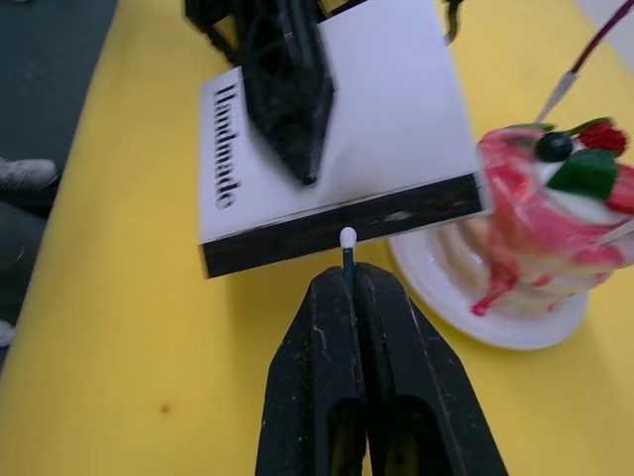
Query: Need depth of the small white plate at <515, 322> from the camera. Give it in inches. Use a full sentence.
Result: The small white plate at <515, 322> is at a depth of 7.7 inches.
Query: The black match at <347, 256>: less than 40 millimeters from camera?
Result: no
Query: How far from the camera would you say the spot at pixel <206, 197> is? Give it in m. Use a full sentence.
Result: Looking through the camera, the spot at pixel <206, 197> is about 0.132 meters away.
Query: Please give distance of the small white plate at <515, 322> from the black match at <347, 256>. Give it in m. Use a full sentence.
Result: The distance separating the small white plate at <515, 322> and the black match at <347, 256> is roughly 0.142 meters.
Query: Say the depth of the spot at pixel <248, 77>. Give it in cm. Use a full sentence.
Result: The spot at pixel <248, 77> is at a depth of 12.7 centimeters.
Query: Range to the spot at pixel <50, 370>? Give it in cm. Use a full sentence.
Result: The distance between the lens and the spot at pixel <50, 370> is 14.5 centimeters.
